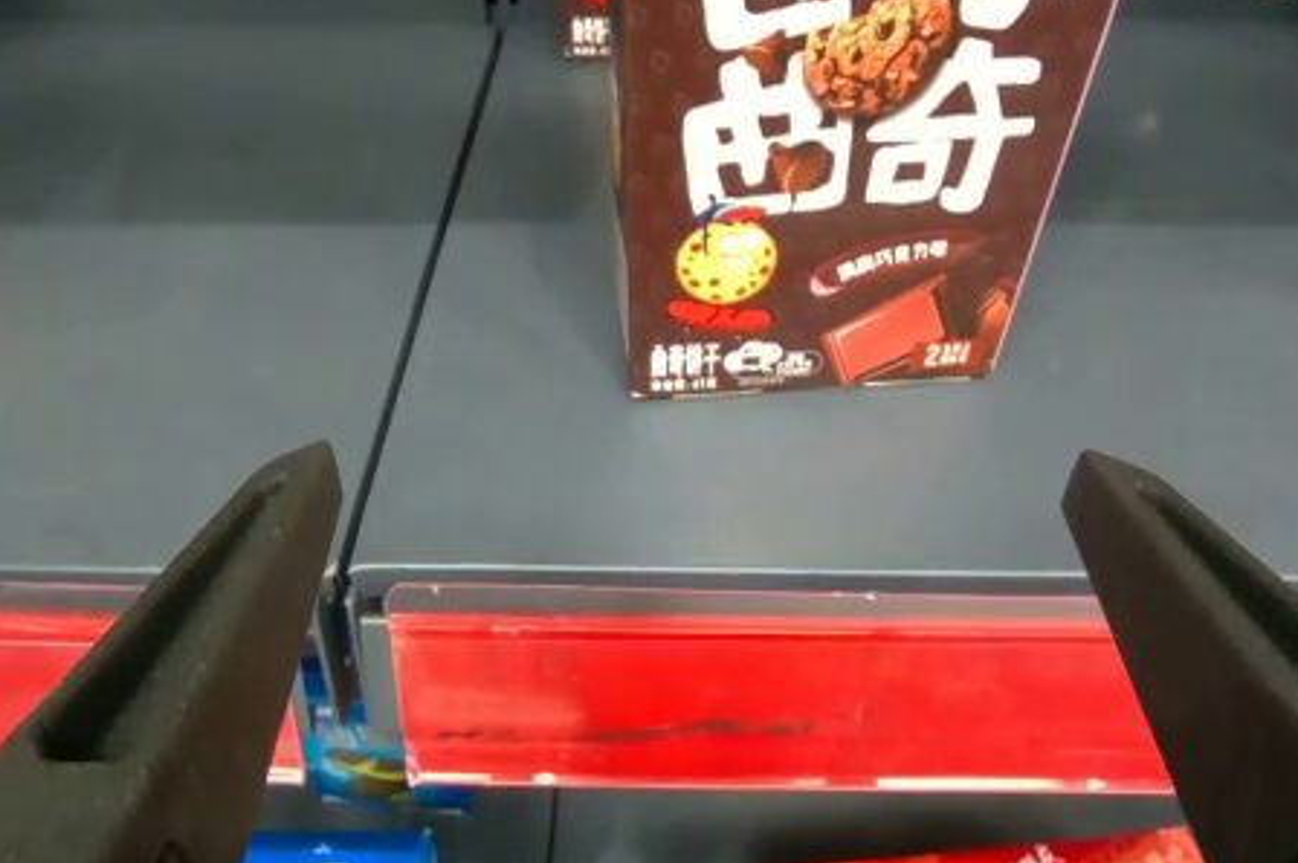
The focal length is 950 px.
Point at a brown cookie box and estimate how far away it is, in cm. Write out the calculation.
Location: (864, 175)
Edge pixels: (618, 192), (1053, 192)
Apparent size = 1053 - 618 = 435 px
Actual size ≈ 9.3 cm
Distance from the camera = focal length × actual size / apparent size = 950 × 9.3 / 435 = 20.3 cm
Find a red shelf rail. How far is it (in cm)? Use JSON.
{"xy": [734, 696], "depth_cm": 20.1}
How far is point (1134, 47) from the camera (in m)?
0.35
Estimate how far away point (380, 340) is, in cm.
25.2
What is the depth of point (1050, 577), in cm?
19.8
